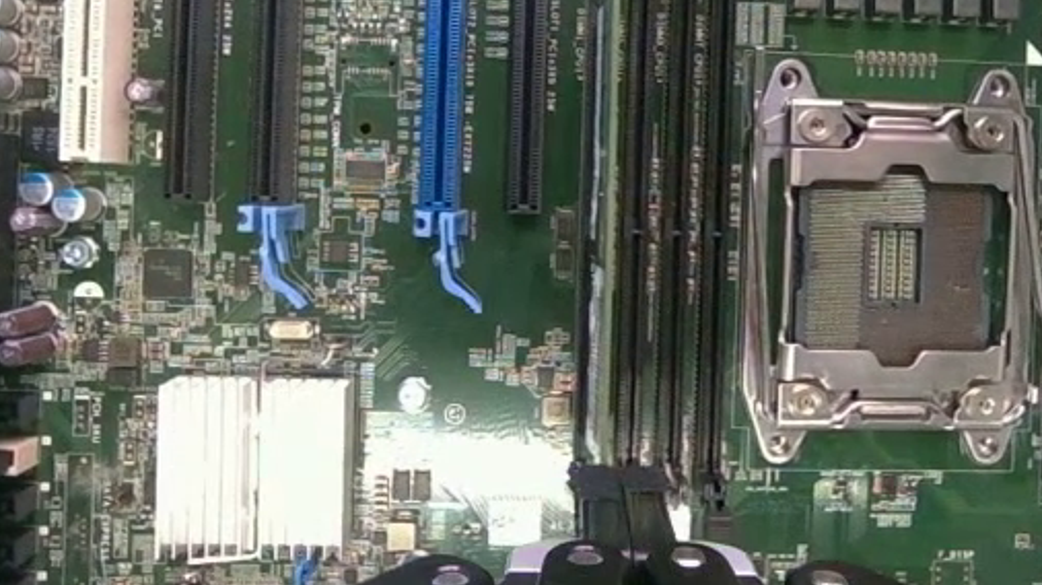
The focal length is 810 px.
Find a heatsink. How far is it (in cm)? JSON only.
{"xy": [254, 454], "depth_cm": 19.5}
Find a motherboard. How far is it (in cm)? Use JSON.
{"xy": [524, 87], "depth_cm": 20.4}
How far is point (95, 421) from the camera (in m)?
0.20
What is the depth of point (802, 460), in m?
0.21
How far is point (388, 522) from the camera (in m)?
0.20
